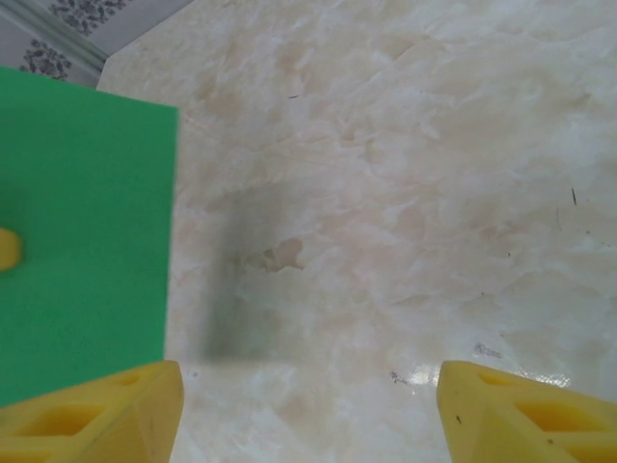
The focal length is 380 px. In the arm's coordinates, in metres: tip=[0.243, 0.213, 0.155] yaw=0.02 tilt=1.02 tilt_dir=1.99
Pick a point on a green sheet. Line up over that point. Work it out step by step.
Green sheet: pixel (89, 154)
Spot straight below the gripper: (454, 398)
Gap right in the image ≈ -0.123 m
Gap up in the image ≈ 0.111 m
Image right, in the arm's axes = (cos(yaw), sin(yaw)) = (cos(0.02), sin(0.02)) = (1.000, 0.020)
Image up, in the arm's axes = (-sin(yaw), cos(yaw)) = (-0.020, 1.000)
Move = gap right × image right + gap up × image up = -0.123 × (1.000, 0.020) + 0.111 × (-0.020, 1.000) = (-0.125, 0.109) m
New position = tip + move = (0.243, 0.213) + (-0.125, 0.109) = (0.118, 0.322) m
Length of the move = √((-0.125)² + 0.109²) = 0.166 m
Already lined up (within 0.02 m)? 0.166 ≥ 0.02, so no
